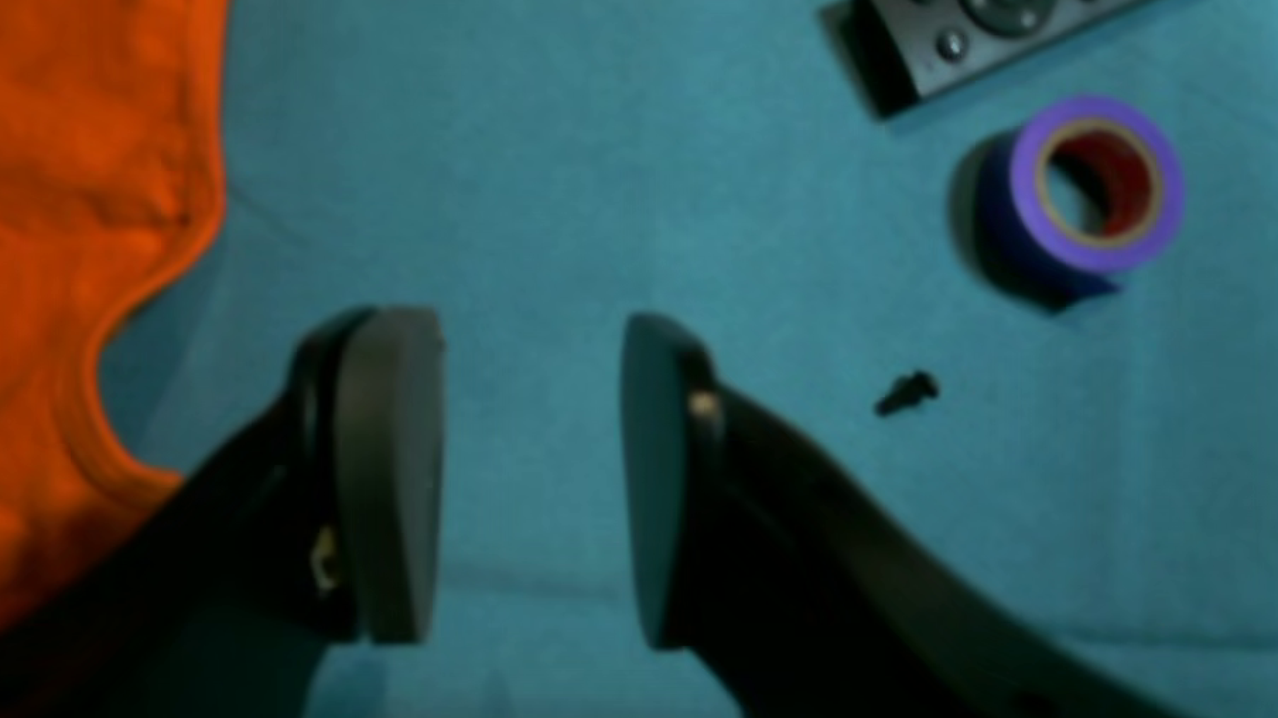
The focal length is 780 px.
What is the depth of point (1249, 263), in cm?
23.5
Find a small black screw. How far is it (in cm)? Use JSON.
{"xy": [915, 385], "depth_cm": 22.0}
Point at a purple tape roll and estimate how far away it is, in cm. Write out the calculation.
Location: (1092, 130)
Edge pixels: (1003, 256), (1161, 133)
Apparent span = √((1161 - 1003)² + (256 - 133)²) = 200 px
Real span ≈ 5.6 cm
Distance from the camera = focal length × real span / apparent span = 780 × 5.6 / 200 = 21.8 cm
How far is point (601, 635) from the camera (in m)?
0.208
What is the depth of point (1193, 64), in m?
0.239
